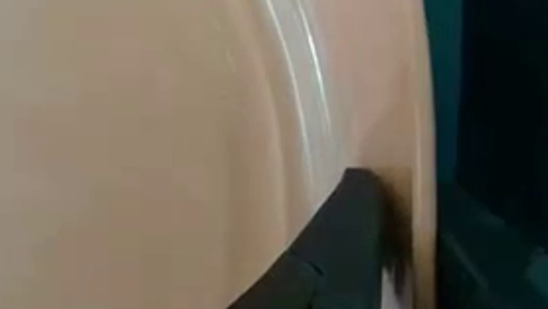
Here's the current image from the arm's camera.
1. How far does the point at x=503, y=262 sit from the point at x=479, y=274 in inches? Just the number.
0.2
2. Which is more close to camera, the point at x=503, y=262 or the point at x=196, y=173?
point at x=503, y=262
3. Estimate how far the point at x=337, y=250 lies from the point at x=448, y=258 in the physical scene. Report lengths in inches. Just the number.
0.5
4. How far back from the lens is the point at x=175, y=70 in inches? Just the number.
5.7
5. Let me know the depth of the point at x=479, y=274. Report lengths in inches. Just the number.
2.7
